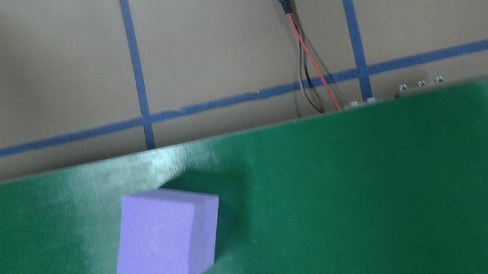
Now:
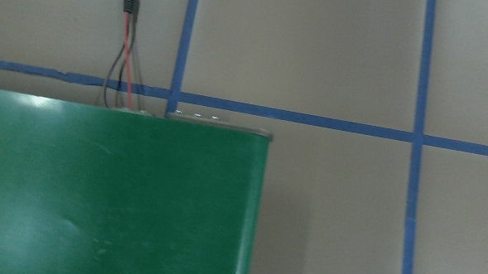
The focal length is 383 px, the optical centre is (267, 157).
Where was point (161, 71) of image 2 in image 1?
[340, 54]
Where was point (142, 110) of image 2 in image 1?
[339, 96]
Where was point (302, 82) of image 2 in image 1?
[483, 7]
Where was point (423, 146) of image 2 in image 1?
out of view
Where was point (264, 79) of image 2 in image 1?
[443, 20]
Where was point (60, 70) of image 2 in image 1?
[253, 90]
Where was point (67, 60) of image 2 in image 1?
[254, 79]
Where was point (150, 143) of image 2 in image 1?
[395, 124]
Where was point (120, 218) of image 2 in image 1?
[395, 196]
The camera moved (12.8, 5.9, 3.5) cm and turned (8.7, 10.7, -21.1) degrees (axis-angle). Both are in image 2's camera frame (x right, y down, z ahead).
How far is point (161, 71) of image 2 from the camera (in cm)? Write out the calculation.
Same point in image 1: (340, 54)
Lens distortion: small
Without the rotation = (340, 54) rotated by (-8.7, -10.7, 21.1) degrees = (288, 134)
Disparity in x = 288 − 161 = 127 px
Pixels from centre = 288 − 267 = 21 px
Depth = (focal length × move right − pixels from centre × move ahead) / disparity = (383 × 12.8 − 21 × 3.5) / 127 = (4902.4 − 73.5) / 127 = 4828.9 / 127 = 38.0 cm
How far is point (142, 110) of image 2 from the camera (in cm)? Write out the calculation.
Same point in image 1: (339, 96)
Lens distortion: small
Without the rotation = (339, 96) rotated by (-8.7, -10.7, 21.1) degrees = (274, 170)
Disparity in x = 274 − 142 = 132 px
Pixels from centre = 274 − 267 = 7 px
Depth = (focal length × move right − pixels from centre × move ahead) / disparity = (383 × 12.8 − 7 × 3.5) / 132 = (4902.4 − 24.5) / 132 = 4877.9 / 132 = 37.0 cm
